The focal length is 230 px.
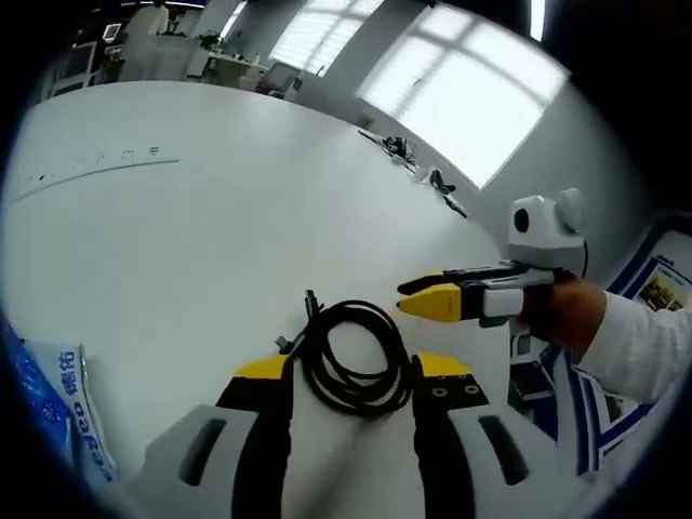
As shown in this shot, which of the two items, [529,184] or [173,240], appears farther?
[529,184]

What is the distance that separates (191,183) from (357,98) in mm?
2596

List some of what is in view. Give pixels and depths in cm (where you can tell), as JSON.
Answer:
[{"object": "coiled black cable", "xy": [348, 359]}, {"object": "white desk", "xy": [195, 238], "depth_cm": 17.2}]

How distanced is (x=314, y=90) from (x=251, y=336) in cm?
321.4

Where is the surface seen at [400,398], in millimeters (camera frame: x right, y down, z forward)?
(42, 124, 170)

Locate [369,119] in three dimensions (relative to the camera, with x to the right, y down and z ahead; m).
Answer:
(0.179, -1.492, 2.147)

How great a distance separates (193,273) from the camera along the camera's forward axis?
5.95 inches

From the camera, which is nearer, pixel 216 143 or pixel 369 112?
pixel 216 143

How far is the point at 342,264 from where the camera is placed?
0.267 metres

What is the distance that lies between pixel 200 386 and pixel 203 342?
0.032 metres

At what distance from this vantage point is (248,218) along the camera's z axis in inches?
9.00

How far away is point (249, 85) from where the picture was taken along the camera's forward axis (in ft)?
6.291

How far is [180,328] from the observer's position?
0.118 meters

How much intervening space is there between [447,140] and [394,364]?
219.6cm

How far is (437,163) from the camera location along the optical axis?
191.9 centimetres

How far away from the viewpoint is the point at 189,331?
12.2 centimetres

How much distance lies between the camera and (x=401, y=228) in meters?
0.450

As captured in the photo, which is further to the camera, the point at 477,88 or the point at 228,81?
the point at 228,81
